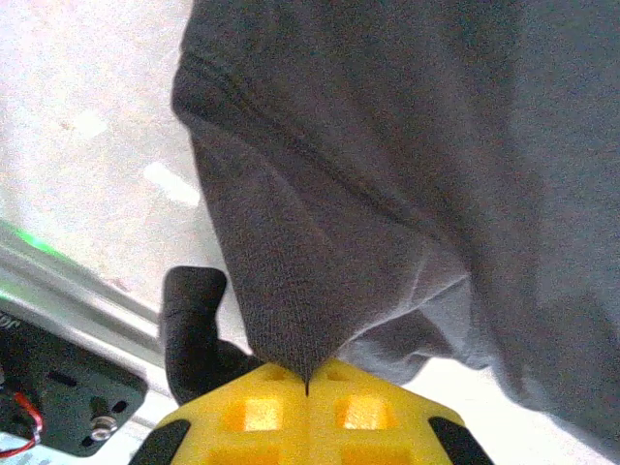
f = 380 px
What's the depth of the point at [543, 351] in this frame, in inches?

around 9.3 in

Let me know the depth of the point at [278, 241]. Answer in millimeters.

around 114 mm

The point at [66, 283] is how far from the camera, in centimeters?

around 18.8 cm

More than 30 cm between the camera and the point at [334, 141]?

nope

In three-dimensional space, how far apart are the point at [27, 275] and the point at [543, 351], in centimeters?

around 29.6 cm

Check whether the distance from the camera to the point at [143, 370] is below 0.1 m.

nope

